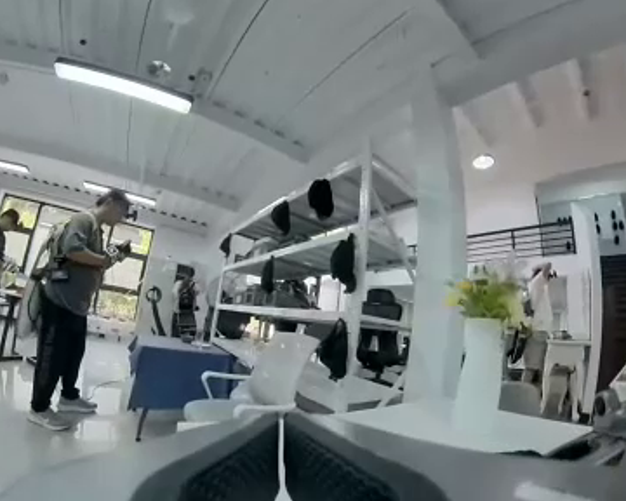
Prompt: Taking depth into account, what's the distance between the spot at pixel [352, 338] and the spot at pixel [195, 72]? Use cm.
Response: 259.7

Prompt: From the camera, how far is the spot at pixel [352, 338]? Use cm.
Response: 117.0

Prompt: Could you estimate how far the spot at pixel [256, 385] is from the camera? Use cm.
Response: 136.8

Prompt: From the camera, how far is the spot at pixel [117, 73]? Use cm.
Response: 160.2

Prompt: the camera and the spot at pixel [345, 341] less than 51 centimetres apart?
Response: No.

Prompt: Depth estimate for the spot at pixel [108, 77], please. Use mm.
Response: 1577

